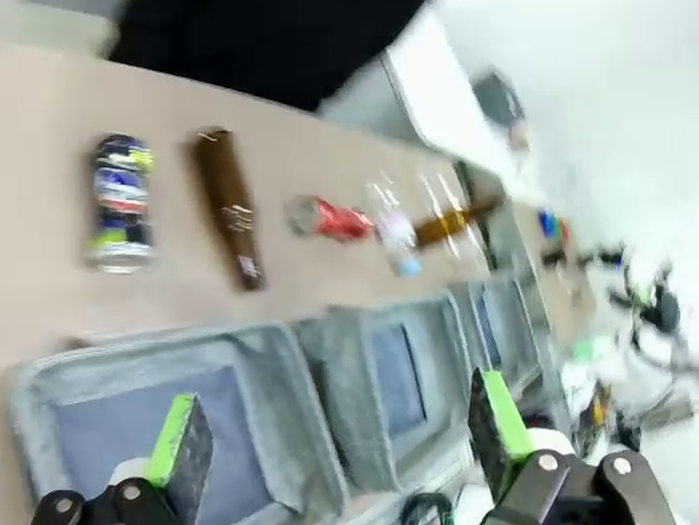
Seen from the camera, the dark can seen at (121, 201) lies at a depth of 41 centimeters.
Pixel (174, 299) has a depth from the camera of 48 centimeters.
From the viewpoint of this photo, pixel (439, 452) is 63 centimeters away.
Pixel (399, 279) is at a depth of 83 centimeters.
